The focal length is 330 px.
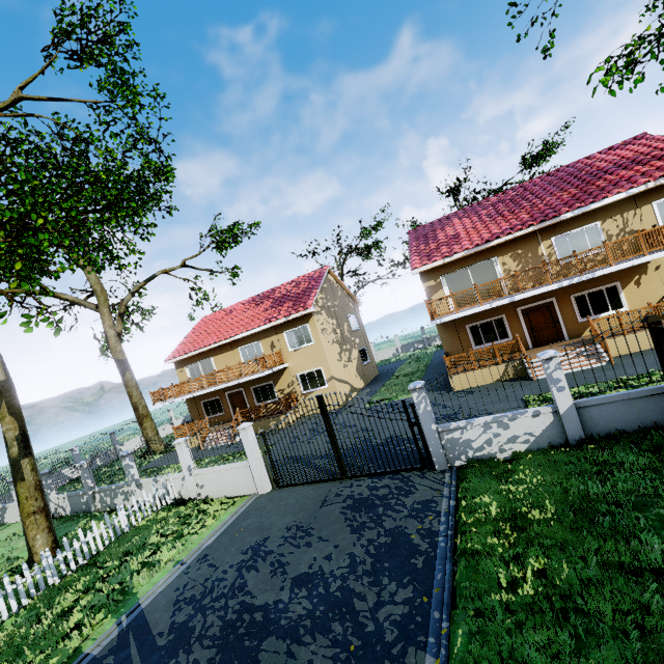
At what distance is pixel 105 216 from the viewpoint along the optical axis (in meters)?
11.5

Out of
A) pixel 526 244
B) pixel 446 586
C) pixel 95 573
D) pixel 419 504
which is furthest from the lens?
pixel 526 244

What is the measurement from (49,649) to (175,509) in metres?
5.49

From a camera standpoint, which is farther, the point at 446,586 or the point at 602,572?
the point at 446,586

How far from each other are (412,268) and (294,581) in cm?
1548

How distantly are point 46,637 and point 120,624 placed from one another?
1.78m

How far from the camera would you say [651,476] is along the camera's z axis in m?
6.27

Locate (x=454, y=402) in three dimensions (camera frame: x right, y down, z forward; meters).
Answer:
(5.63, 3.21, 15.21)

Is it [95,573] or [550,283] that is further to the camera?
[550,283]

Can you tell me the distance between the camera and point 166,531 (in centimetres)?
1095

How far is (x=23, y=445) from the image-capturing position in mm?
11641

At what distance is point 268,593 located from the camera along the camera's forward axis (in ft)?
21.9

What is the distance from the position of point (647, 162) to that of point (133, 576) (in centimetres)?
2573

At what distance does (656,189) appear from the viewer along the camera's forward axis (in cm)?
1483

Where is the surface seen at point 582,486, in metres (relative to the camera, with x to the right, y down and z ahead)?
(4.97, 3.06, 6.59)

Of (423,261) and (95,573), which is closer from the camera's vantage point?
(95,573)

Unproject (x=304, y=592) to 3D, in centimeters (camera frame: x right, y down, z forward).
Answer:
(-53, 502, 639)

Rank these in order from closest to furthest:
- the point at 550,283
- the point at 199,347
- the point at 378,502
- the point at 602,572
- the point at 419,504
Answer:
the point at 602,572
the point at 419,504
the point at 378,502
the point at 550,283
the point at 199,347

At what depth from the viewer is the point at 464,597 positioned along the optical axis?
5297 millimetres

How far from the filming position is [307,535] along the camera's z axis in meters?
8.26

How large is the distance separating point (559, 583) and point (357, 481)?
6146 mm

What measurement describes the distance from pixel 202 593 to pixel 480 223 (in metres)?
20.2

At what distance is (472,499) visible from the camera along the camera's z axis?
24.4 feet
